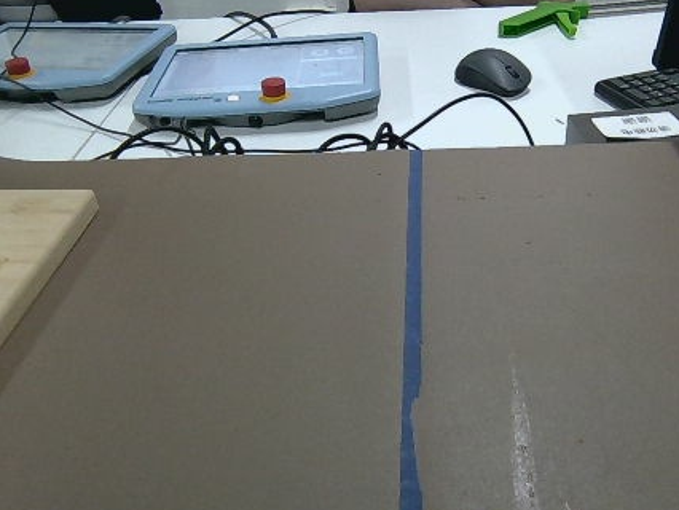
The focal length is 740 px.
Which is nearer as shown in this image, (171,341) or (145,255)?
(171,341)

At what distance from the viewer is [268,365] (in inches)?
16.09

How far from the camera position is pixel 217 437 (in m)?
0.372

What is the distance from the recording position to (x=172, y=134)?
880 mm

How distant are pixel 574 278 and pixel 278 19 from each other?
34.16 inches

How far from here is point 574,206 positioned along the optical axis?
0.509m

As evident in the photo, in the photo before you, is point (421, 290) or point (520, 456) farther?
point (421, 290)

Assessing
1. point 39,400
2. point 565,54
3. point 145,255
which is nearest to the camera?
point 39,400

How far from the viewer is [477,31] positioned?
1102mm

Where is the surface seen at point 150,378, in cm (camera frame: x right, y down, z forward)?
(-10.0, 6.6, 40.9)

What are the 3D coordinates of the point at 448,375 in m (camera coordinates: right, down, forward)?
(0.058, 0.064, 0.390)

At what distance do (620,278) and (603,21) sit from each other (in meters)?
0.790

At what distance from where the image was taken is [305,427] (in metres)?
0.371

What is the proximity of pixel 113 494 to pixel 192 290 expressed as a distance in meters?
0.148

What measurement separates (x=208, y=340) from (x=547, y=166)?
0.291 metres

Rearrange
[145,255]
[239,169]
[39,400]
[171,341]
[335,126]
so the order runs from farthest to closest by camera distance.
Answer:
[335,126] > [239,169] > [145,255] > [171,341] > [39,400]

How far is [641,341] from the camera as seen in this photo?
395 millimetres

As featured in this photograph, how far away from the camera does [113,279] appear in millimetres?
485

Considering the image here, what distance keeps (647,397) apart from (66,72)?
874 mm

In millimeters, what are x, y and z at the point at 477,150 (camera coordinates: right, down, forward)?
(111, -84, 582)

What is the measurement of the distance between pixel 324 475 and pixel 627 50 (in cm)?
85.8

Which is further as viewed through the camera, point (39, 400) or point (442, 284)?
point (442, 284)

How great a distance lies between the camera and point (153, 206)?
1.820 ft
